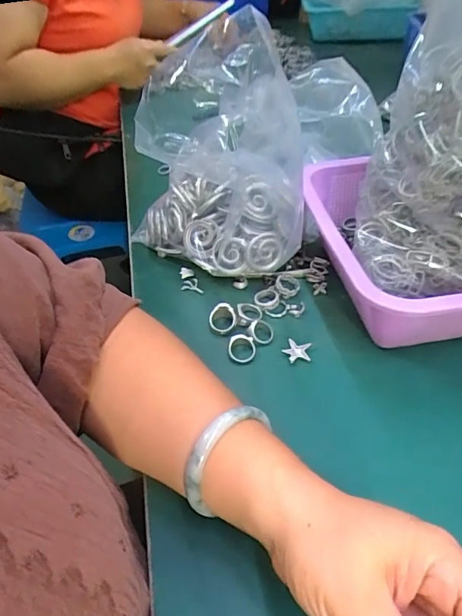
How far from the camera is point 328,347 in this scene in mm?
374

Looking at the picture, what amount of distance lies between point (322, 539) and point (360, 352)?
20.4 cm

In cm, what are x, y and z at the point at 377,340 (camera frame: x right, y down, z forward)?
(12.3, 2.8, 36.6)

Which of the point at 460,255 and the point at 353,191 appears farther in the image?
the point at 353,191

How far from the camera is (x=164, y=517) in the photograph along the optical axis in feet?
0.91

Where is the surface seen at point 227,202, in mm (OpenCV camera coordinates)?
(-3, -102, 423)

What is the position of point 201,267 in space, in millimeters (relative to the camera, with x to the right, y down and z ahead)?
(-29, -40, 433)

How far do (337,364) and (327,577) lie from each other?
7.89 inches

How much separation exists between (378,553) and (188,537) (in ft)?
0.43

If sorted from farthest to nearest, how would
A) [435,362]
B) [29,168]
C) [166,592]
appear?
[29,168] → [435,362] → [166,592]

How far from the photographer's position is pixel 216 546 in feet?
0.87

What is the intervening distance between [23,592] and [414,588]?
151 millimetres

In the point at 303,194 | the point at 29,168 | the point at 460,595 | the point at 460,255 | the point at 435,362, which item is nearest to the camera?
the point at 460,595

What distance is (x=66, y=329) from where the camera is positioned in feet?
0.84

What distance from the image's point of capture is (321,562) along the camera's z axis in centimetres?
18.7

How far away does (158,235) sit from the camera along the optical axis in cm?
44.9

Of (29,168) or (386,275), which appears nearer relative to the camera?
(386,275)

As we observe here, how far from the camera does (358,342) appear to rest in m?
0.38

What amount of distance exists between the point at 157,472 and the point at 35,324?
116 mm

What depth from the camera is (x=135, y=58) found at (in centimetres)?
71.8

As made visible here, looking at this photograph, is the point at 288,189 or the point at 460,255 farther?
the point at 288,189

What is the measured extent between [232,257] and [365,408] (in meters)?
0.18

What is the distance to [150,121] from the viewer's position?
33.7 cm
